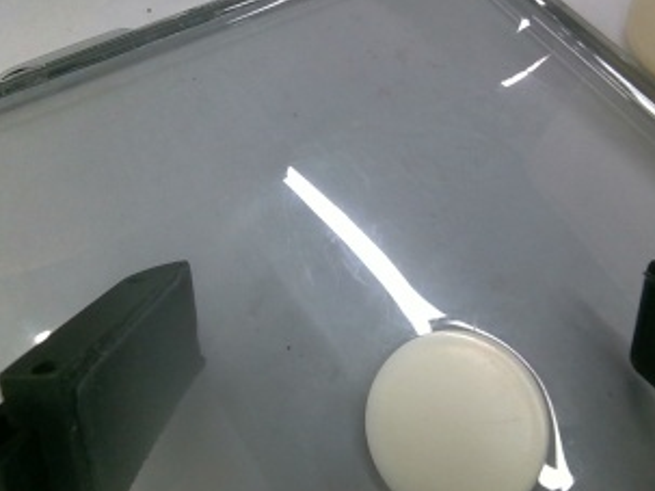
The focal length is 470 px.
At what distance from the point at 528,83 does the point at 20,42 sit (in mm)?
169

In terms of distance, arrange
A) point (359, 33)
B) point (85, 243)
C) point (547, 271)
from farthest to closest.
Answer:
point (359, 33) → point (85, 243) → point (547, 271)

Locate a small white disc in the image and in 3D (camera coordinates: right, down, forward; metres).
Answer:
(455, 422), at (0.024, 0.034, 0.087)

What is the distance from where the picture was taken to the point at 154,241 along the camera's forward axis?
0.407 feet

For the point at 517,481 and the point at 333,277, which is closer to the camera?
the point at 517,481

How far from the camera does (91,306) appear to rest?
7.1cm

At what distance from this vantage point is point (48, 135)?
0.482 ft

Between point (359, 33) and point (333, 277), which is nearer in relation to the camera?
point (333, 277)

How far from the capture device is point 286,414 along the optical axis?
0.324 ft

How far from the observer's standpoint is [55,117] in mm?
150

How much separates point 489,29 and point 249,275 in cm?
11.0

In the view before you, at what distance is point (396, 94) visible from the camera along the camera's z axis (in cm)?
13.9

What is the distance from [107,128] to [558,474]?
14.7 cm

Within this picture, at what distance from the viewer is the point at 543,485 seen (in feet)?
0.28

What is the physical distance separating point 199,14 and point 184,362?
12.8 cm

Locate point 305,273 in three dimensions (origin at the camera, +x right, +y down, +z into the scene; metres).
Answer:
(-0.005, 0.007, 0.114)

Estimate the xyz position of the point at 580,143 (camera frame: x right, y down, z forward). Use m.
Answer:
(0.069, -0.028, 0.122)

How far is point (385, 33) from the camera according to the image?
0.15m
